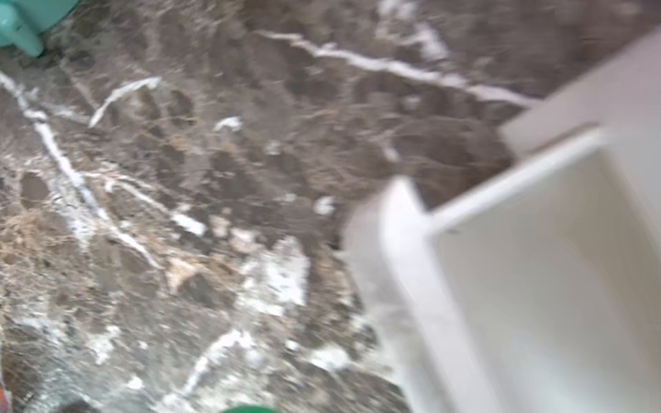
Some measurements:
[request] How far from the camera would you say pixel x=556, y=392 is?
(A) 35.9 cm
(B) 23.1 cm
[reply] B
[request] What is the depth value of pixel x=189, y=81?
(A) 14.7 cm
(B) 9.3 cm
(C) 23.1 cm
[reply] C
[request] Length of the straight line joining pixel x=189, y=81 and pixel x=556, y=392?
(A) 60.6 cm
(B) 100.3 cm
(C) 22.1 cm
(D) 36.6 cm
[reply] C
